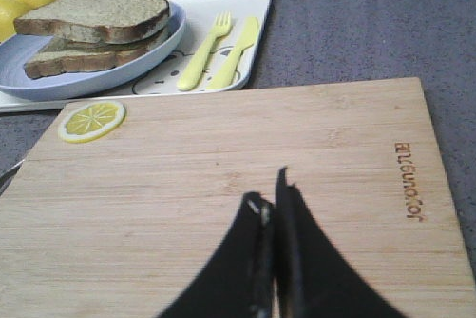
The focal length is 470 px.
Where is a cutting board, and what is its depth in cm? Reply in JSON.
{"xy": [105, 225], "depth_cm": 31.6}
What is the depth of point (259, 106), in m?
0.40
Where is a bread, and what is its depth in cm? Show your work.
Pixel: (97, 17)
Edges: (28, 12), (166, 20)
Span in the image = √((166 - 28)² + (20 - 12)²) = 138 px
Actual span ≈ 14.9 cm
Distance = focal length × actual span / span in the image = 470 × 14.9 / 138 = 50.7 cm
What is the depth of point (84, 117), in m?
0.42
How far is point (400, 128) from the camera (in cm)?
34.7
